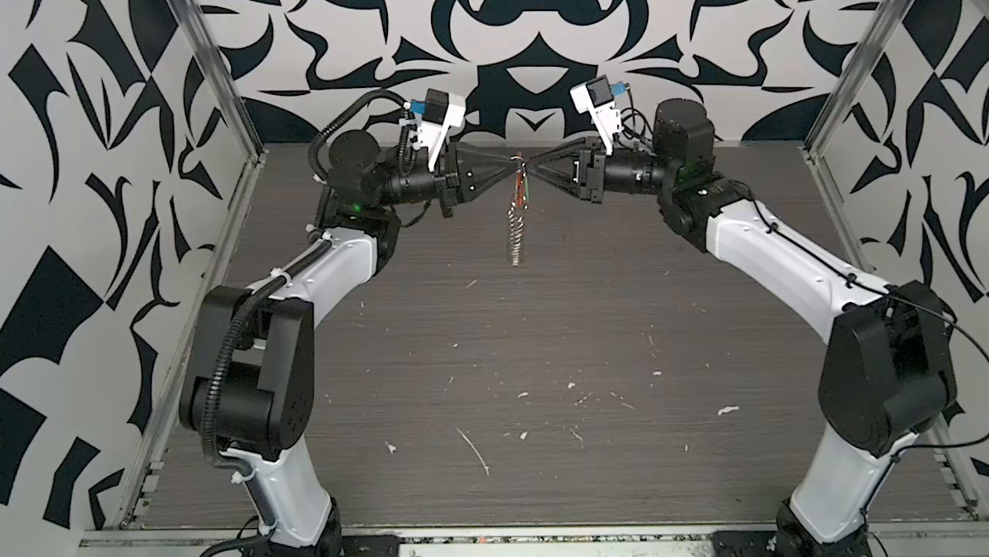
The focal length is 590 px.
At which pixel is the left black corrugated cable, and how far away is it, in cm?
(258, 540), 63.8 cm
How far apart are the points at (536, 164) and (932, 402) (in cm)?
46.5
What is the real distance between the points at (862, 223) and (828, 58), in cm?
32.9
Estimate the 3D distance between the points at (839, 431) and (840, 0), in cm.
82.1
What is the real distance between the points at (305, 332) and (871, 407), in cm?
47.4
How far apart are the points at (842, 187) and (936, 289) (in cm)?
31.5
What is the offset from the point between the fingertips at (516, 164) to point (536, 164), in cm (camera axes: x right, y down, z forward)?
2.6, 0.0, -0.5
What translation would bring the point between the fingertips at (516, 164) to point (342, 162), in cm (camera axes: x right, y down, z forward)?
-19.6, 0.4, -9.2
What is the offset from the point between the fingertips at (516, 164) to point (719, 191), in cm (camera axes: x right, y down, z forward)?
22.9, 3.6, -8.7
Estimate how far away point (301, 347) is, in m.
0.509
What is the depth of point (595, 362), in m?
0.938
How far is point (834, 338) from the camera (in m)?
0.497
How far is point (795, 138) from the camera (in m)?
1.286
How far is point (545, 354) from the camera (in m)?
0.947
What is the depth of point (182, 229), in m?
1.026
